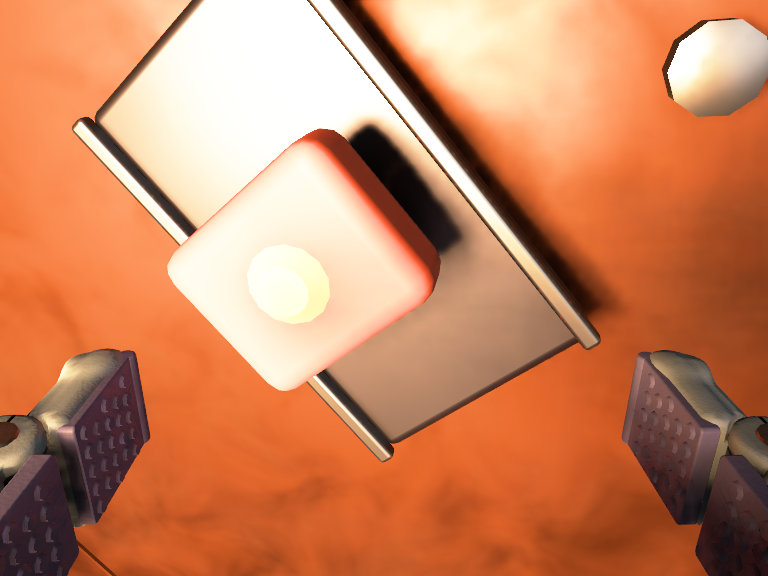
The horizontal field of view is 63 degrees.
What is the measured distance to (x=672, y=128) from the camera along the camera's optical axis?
21.5cm

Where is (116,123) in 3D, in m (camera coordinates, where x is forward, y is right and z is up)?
(0.232, -0.099, 0.061)

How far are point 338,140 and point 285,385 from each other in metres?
0.08

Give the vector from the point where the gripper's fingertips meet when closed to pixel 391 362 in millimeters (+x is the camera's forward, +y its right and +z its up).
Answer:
(113, 2, -7)

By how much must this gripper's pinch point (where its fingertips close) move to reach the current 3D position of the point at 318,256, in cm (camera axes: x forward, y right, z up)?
(4.2, -1.9, 3.2)

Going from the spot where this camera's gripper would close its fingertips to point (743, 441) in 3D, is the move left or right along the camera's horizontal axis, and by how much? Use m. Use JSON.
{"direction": "right", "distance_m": 0.059}

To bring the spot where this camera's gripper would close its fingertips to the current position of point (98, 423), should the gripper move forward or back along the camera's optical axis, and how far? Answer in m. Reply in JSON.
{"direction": "back", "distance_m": 0.023}

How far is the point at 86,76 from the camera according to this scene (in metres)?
0.25

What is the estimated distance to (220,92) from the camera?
0.22m

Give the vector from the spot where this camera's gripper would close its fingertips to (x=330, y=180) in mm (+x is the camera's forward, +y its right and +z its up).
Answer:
(33, -15, 53)

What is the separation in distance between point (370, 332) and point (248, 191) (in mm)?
55

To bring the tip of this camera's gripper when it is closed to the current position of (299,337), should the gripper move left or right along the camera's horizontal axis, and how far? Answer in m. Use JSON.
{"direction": "left", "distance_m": 0.027}

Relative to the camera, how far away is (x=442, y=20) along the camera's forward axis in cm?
21.6

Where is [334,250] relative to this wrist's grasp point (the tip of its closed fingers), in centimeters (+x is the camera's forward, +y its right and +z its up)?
(4.0, -1.5, 3.4)

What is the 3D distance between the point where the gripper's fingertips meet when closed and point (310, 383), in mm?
122

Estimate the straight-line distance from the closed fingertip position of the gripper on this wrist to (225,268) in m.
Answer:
0.07

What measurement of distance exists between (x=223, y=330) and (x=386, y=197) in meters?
0.07

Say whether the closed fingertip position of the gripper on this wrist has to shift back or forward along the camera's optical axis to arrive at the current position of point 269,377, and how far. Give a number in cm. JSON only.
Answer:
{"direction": "forward", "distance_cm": 6.5}

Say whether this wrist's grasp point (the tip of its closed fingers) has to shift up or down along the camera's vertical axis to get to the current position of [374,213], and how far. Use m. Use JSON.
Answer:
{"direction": "up", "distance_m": 0.044}

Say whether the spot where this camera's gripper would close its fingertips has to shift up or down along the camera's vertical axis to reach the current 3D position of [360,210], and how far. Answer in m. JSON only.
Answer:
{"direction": "up", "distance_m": 0.045}
